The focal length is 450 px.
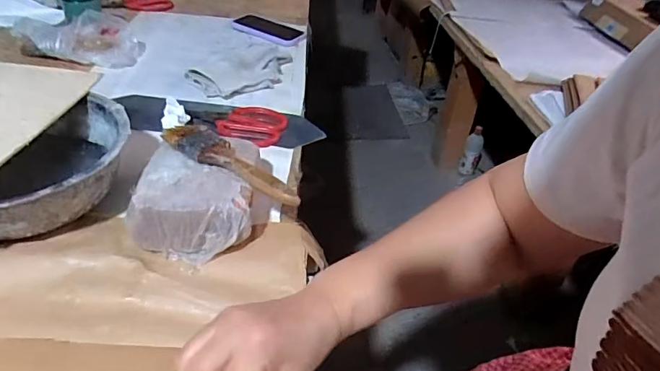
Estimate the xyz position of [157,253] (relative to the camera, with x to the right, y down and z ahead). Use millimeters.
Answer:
(-175, 69, 453)

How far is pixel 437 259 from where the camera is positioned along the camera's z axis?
0.366m

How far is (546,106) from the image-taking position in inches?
43.06

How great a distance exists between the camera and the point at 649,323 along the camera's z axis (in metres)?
0.194

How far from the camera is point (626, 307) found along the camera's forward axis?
0.677ft

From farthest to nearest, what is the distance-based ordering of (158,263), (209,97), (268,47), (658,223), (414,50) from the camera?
(414,50) > (268,47) > (209,97) > (158,263) > (658,223)

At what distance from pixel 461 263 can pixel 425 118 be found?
1.755 metres

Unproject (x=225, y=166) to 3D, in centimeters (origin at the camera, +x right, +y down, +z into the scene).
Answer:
(-11.2, -2.1, 48.1)

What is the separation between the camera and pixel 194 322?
15.52 inches

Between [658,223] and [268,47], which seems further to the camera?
[268,47]

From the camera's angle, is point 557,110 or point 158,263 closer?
point 158,263

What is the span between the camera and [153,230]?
43.3 centimetres

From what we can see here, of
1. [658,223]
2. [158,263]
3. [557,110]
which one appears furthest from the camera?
[557,110]

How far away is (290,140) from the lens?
2.105ft

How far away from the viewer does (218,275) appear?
433 millimetres

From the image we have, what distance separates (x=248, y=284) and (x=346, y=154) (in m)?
1.501

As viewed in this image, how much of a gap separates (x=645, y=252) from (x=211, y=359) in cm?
25.3

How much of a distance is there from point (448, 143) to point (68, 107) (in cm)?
146.8

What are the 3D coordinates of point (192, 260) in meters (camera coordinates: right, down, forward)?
(-0.138, 0.075, 0.447)

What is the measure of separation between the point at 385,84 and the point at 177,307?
1893 millimetres

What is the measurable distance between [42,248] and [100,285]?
80 millimetres

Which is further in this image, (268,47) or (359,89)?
(359,89)

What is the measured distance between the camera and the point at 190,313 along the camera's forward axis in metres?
0.400
